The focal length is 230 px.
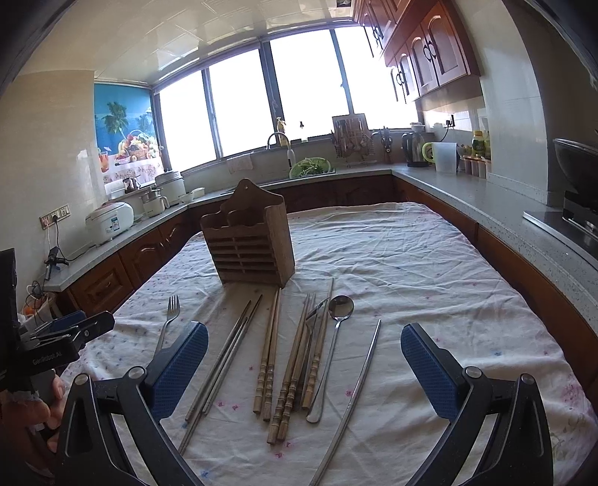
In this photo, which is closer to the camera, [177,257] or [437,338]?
[437,338]

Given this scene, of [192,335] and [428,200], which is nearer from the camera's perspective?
[192,335]

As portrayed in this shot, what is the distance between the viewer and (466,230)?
506 millimetres

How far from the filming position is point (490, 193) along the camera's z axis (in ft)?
1.790

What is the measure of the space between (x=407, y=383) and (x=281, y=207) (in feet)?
1.043

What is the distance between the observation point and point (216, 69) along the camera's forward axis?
5.422 ft

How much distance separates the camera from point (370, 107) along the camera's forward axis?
66.27 inches

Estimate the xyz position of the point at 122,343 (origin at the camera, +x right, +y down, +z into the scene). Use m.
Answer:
(-0.324, 0.156, 0.294)

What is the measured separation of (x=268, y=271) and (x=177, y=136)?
2473 millimetres

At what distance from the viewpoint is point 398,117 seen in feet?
5.476

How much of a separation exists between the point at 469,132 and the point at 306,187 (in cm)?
112.8

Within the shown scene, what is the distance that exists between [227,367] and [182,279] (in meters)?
0.319

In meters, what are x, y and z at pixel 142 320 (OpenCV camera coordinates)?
(-0.317, 0.125, 0.357)

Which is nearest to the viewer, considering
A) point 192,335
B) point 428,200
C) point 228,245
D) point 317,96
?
point 192,335

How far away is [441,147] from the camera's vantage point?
854 mm

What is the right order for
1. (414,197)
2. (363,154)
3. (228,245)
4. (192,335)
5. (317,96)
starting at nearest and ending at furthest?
(192,335) < (228,245) < (414,197) < (363,154) < (317,96)

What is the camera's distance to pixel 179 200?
170.1 cm

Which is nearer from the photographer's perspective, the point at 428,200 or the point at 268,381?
the point at 268,381

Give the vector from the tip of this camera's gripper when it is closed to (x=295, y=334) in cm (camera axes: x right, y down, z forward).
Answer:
(-1.2, 6.3, 15.4)

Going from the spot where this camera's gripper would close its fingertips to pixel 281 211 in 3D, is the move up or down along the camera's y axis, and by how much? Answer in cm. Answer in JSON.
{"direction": "up", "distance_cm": 11.2}

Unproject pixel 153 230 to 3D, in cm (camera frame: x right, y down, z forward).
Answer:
(-92.2, -16.2, 118.4)

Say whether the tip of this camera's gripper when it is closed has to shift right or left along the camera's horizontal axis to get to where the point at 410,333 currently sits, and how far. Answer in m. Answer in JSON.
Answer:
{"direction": "right", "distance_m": 0.048}

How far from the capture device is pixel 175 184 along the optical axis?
170.1 cm

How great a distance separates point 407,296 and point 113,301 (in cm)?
123.9

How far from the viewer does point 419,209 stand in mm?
605

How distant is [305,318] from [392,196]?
1225 millimetres

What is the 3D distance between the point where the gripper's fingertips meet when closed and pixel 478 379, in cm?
9.6
